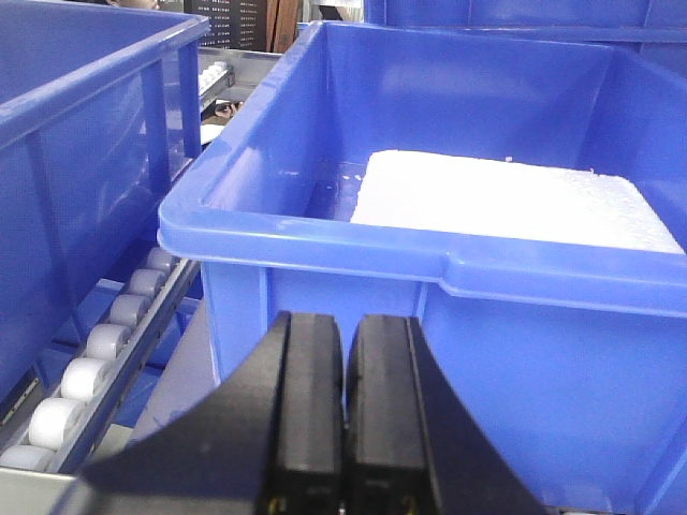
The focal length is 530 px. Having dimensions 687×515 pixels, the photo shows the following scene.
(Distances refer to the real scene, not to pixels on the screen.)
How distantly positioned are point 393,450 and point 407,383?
17 mm

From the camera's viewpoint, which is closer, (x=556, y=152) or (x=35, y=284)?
(x=35, y=284)

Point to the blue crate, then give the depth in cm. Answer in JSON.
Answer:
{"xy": [451, 248], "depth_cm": 19.0}

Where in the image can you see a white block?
[506,199]

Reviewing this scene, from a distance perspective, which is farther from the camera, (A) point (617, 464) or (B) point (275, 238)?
(A) point (617, 464)

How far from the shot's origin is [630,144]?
0.52 m

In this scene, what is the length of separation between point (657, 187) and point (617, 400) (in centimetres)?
29.6

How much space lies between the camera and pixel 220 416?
0.251 ft

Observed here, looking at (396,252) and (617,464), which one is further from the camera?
(617,464)

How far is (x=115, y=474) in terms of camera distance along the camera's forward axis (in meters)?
0.06

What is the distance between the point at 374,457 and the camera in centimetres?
7.4

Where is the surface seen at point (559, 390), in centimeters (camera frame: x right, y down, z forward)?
(10.3, 7.0, 24.0)

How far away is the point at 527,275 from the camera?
182 mm

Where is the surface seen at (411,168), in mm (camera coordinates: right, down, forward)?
(73, -59, 479)

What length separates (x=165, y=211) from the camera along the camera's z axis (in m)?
0.20

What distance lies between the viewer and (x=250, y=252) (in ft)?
0.63

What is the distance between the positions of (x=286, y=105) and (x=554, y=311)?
0.816 feet

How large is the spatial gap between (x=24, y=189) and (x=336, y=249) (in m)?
0.23

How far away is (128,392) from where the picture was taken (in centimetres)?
37.6
